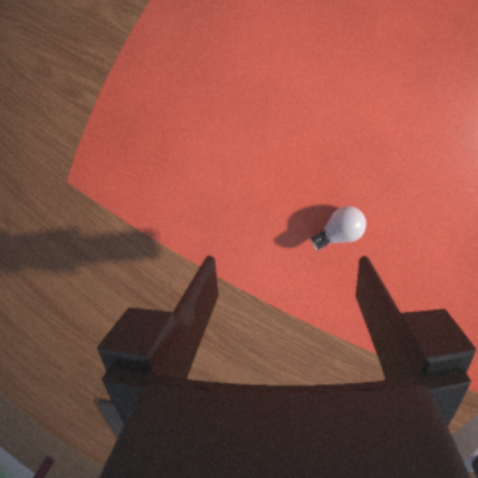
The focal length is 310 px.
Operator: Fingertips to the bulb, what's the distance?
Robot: Straight-line range from the fingertips to the bulb: 2.7 inches.
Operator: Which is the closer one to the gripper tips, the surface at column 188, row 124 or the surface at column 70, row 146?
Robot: The hand is nearer to either the surface at column 188, row 124 or the surface at column 70, row 146, and that one is the surface at column 188, row 124.
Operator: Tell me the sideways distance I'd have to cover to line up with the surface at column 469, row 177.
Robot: The sideways correction needed to align the end effector with the surface at column 469, row 177 is 5.5 inches right.
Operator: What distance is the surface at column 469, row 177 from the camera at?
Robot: The camera sees the surface at column 469, row 177 at a depth of 8.0 inches.
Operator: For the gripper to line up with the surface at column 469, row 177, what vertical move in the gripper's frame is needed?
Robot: According to the wrist camera, the surface at column 469, row 177 sits relative to the claw's center line at 1.4 inches up.
